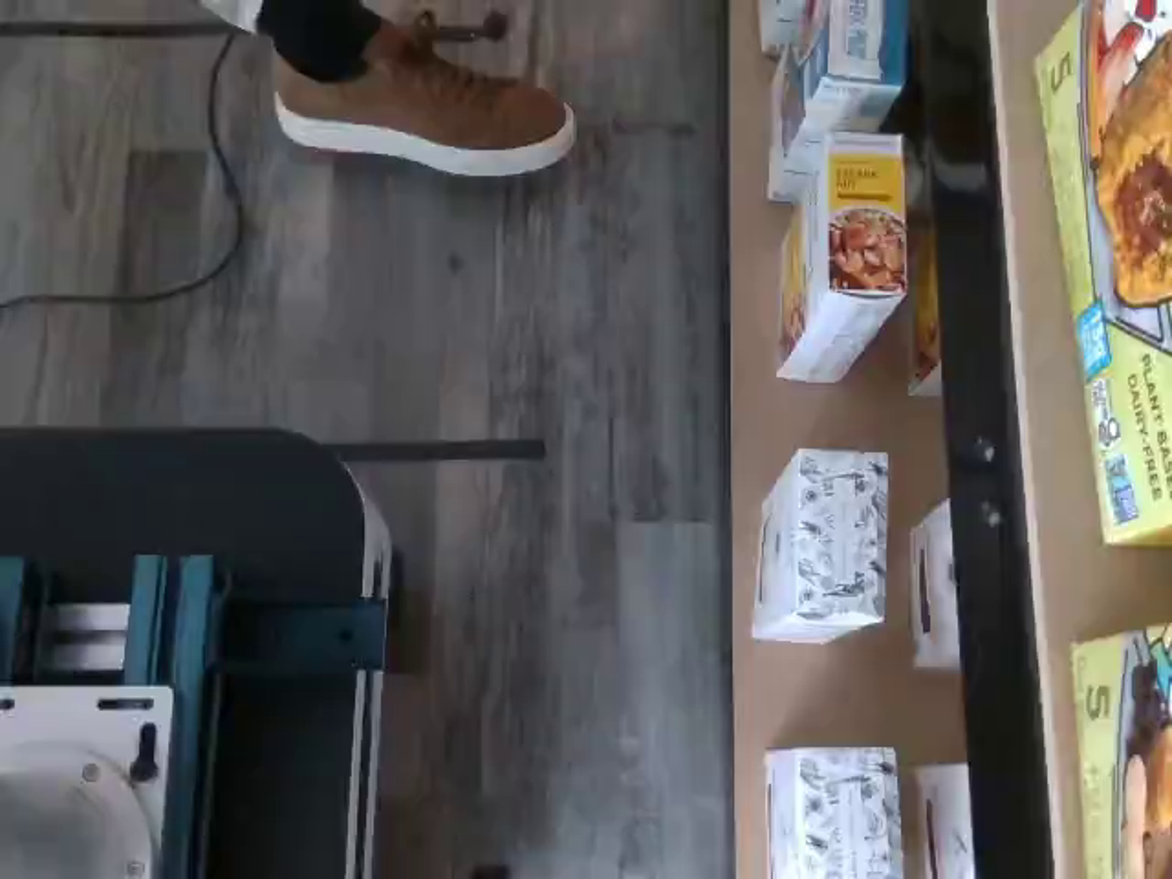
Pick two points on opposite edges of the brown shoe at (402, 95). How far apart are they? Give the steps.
Actual size ≈ 28.0 cm
Edge pixels: (275, 72), (574, 127)
Size in pixels = sqrt((574 - 275)^2 + (127 - 72)^2) = 304 px
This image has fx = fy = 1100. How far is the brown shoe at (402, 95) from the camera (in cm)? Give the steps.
Depth = focal length * actual size / size in pixels = 1100 * 28.0 / 304 = 101.3 cm
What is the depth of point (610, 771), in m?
0.98
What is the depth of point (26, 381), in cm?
107.8
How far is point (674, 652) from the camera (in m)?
1.00
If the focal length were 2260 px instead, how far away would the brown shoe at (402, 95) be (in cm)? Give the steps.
Depth = focal length * actual size / size in pixels = 2260 * 28.0 / 304 = 208.2 cm
